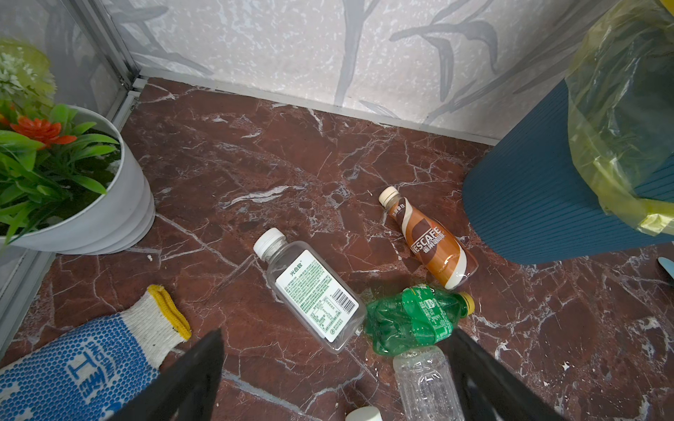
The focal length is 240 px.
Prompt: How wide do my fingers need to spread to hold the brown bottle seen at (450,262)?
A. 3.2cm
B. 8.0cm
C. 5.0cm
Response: C

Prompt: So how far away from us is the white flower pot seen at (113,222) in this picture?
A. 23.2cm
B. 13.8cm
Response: A

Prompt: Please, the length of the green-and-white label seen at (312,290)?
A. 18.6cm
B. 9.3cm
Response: B

